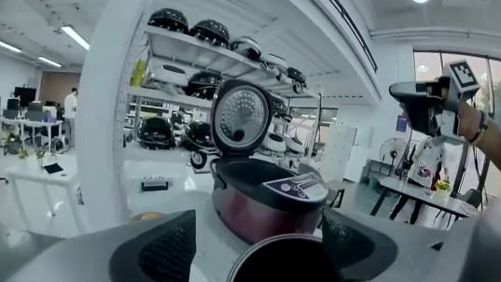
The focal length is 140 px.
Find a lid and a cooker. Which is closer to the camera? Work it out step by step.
Lid: pixel (243, 107), depth ≈ 51.3 cm
Cooker: pixel (262, 200), depth ≈ 27.3 cm
Compare the depths: 27.3 < 51.3
Answer: cooker
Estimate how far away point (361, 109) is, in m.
4.09
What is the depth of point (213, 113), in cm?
43.1
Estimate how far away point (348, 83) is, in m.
3.17
